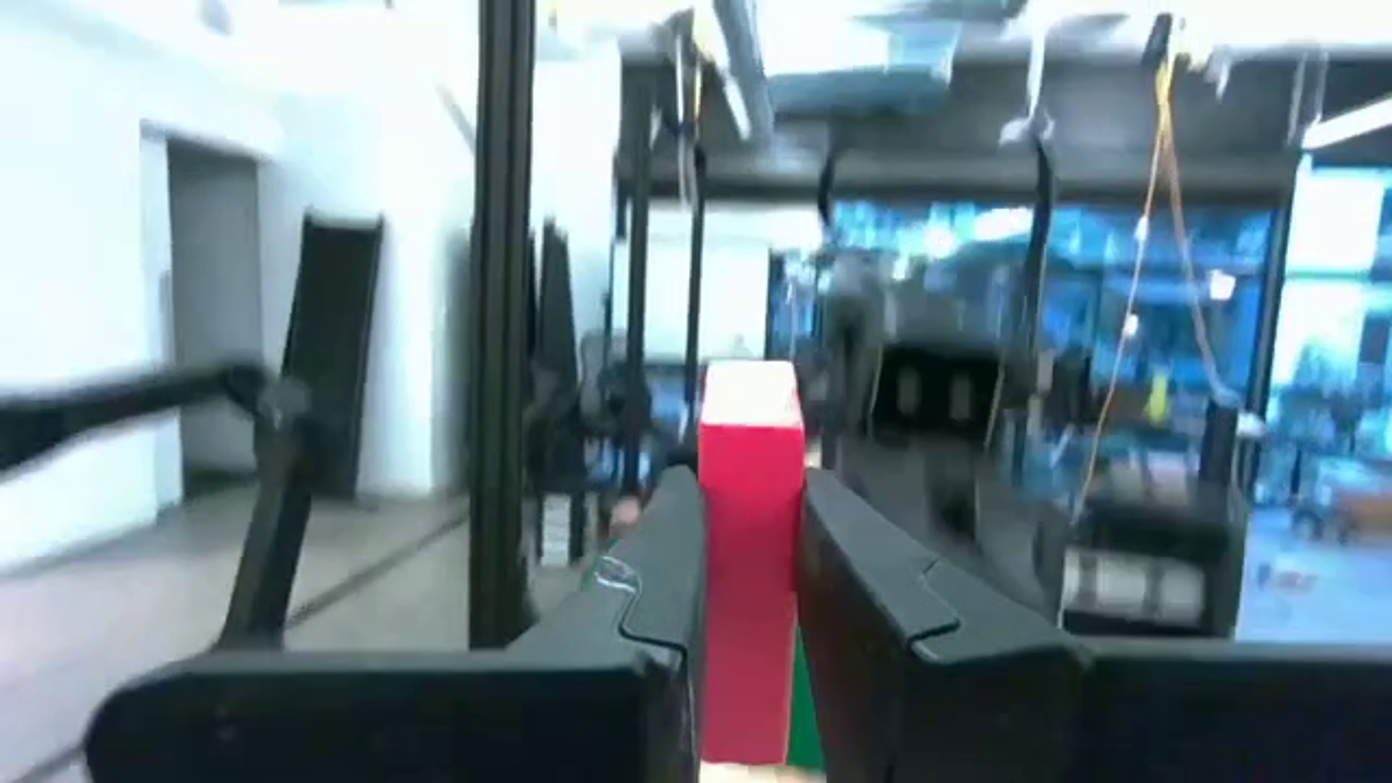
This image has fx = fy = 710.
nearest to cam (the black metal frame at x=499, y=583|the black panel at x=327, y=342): The black metal frame
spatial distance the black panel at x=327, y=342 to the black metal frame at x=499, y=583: 411 cm
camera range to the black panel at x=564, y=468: 193 cm
